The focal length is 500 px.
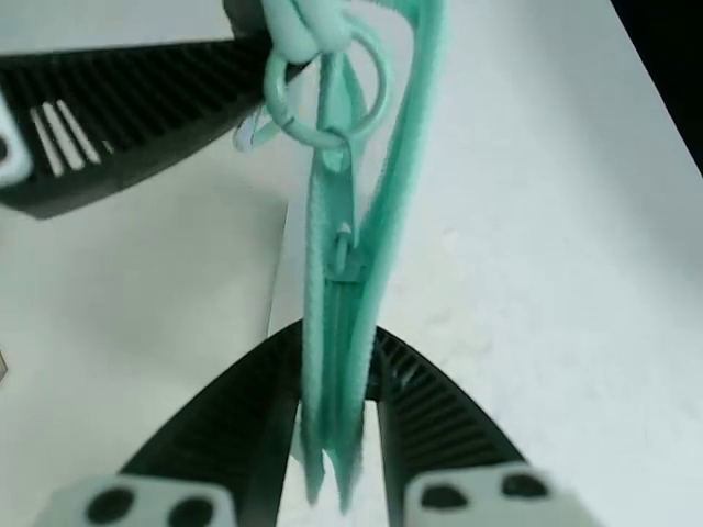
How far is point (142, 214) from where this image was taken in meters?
0.271

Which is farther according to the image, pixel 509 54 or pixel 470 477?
pixel 509 54

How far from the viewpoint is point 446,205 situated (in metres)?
0.320

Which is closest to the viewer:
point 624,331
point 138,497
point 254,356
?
point 138,497

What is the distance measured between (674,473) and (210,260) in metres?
0.353

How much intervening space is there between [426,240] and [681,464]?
0.819 ft

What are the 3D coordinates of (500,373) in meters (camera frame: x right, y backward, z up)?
(0.100, -0.322, -0.075)

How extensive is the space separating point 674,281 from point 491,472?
34.9 cm

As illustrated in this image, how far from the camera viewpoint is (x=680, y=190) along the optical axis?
0.364 meters

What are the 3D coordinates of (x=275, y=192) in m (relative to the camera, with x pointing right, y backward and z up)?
(-0.041, -0.292, 0.038)

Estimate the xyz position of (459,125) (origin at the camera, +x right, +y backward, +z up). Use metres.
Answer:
(0.075, -0.325, 0.085)

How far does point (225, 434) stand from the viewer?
91mm

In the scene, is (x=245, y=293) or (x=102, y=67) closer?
(x=102, y=67)

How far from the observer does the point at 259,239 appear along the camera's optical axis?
0.288 m

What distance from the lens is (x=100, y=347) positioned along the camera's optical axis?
0.262 meters

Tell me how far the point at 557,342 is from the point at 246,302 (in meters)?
0.207

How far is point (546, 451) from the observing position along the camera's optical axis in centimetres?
32.8

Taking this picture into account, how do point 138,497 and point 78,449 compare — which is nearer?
point 138,497

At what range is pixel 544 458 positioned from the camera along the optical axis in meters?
0.327

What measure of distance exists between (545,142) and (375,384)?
280 mm

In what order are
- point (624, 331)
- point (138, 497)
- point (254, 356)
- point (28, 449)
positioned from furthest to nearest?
point (624, 331), point (28, 449), point (254, 356), point (138, 497)

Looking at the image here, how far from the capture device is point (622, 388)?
345mm

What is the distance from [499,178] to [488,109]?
1.82 inches
